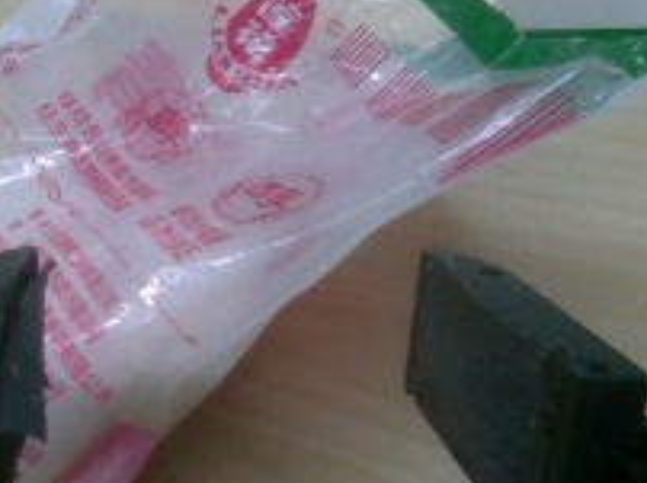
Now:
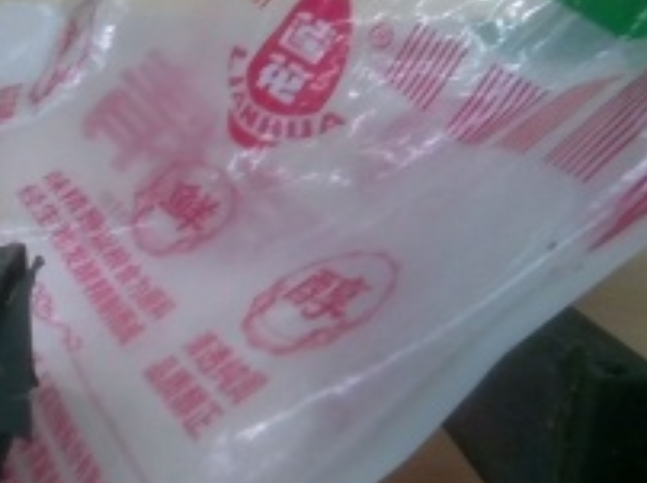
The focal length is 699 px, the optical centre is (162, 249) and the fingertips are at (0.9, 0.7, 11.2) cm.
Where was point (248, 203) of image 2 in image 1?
[218, 131]
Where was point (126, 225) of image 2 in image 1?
[120, 139]
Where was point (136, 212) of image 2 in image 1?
[127, 128]
